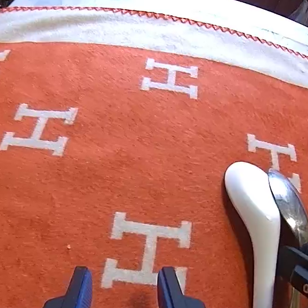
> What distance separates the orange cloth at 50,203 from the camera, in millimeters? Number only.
158
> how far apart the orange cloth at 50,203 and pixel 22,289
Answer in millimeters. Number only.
53
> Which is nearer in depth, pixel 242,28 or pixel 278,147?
pixel 278,147
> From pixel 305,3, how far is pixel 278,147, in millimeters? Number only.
808
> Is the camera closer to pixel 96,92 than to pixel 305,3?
yes
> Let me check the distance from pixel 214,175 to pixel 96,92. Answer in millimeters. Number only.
108
